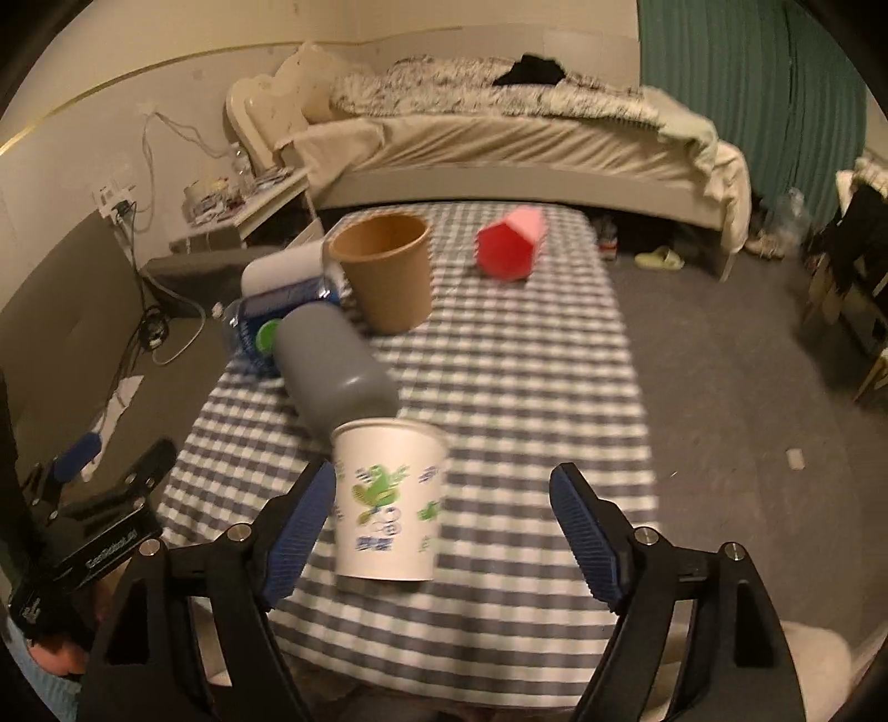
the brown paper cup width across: 2.9 inches
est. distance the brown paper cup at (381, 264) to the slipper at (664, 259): 55.8 inches
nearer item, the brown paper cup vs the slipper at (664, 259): the brown paper cup
